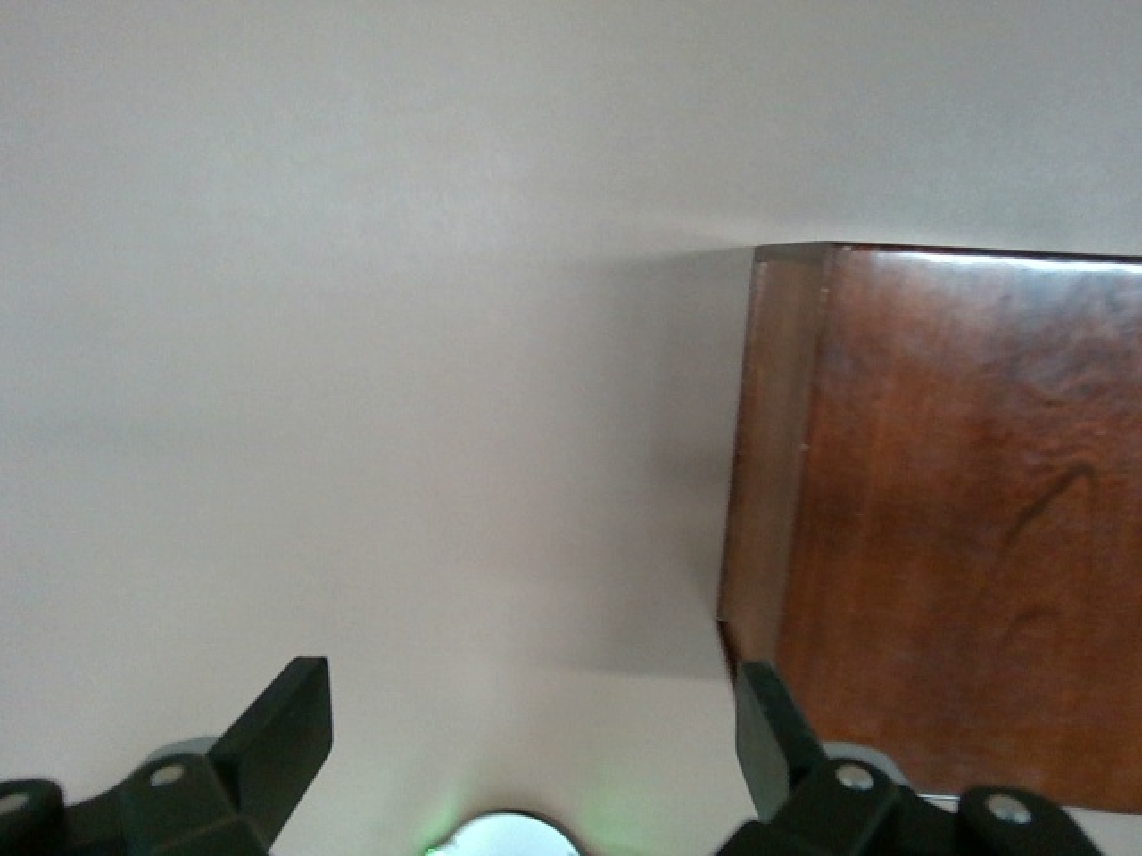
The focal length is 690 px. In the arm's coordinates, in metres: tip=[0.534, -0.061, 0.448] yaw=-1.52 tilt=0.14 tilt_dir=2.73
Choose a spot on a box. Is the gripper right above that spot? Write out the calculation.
Box: at (964, 518)
Spot straight below the gripper: (597, 395)
Error right in the picture ≈ 0.219 m
Error up in the picture ≈ -0.040 m
Picture right, in the arm's axes = (cos(yaw), sin(yaw)) = (cos(-1.52), sin(-1.52)) = (0.051, -0.999)
Picture up, in the arm's axes = (-sin(yaw), cos(yaw)) = (0.999, 0.051)
Move = error right × picture right + error up × picture up = 0.219 × (0.051, -0.999) + (-0.040) × (0.999, 0.051) = (-0.029, -0.221) m
Goal = tip + move = (0.534, -0.061) + (-0.029, -0.221) = (0.505, -0.282) m
Length of the move = √((-0.029)² + (-0.221)²) = 0.223 m
Lined up (within 0.02 m)? 0.223 ≥ 0.02, so no
